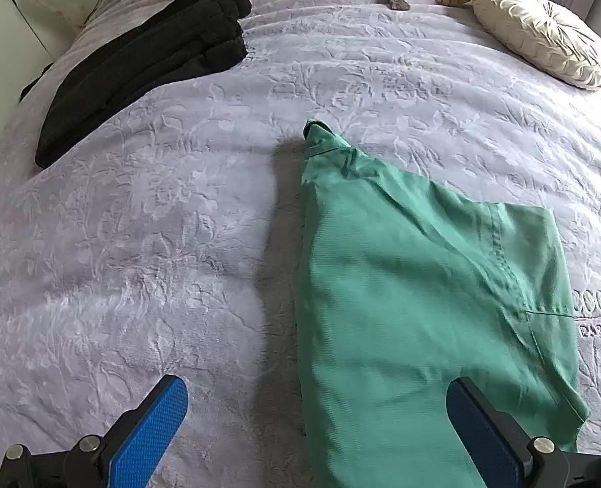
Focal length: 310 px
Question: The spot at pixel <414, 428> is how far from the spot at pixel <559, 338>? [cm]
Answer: 15.2

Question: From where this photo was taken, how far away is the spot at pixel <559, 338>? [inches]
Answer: 7.3

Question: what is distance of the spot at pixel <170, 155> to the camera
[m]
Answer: 0.355

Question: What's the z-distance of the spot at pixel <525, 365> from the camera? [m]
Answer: 0.188

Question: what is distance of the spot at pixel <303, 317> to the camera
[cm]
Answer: 23.8

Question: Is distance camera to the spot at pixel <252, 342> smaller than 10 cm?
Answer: no

